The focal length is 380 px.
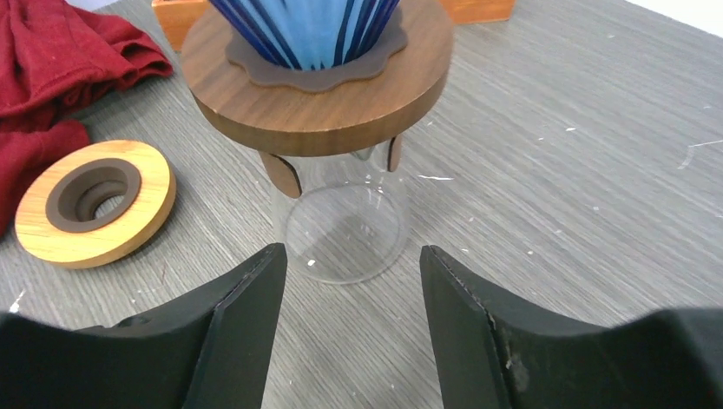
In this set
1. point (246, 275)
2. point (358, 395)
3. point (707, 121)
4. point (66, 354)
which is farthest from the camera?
point (707, 121)

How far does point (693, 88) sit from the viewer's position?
32.6 cm

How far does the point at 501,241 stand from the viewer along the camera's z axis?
0.819 ft

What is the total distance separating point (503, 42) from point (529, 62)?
0.036 m

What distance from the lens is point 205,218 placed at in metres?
0.266

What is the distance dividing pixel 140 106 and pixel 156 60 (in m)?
0.045

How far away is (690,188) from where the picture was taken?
26.9 cm

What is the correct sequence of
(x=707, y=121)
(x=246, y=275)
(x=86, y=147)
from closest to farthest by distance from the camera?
(x=246, y=275) < (x=86, y=147) < (x=707, y=121)

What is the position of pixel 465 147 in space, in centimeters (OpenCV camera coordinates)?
(8.2, -4.5, 29.6)

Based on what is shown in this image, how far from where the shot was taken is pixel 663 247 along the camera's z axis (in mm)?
243

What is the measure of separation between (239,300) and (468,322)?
0.056 m

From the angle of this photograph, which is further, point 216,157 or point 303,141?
point 216,157

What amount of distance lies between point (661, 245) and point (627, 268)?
0.033 m

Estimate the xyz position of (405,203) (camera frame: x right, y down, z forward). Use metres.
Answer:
(0.032, -0.001, 0.269)

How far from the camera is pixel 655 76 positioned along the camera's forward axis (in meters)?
0.335

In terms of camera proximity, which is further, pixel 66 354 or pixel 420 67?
pixel 420 67

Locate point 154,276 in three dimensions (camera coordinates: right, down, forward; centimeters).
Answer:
(-13.6, 4.7, 24.2)

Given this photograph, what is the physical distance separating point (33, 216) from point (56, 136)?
7.3 centimetres

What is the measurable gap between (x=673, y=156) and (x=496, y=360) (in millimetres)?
308

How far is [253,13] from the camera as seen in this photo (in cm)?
10.5

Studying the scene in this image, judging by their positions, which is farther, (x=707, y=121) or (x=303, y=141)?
(x=707, y=121)

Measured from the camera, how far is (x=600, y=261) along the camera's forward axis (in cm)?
24.0

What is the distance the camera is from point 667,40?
0.364 metres
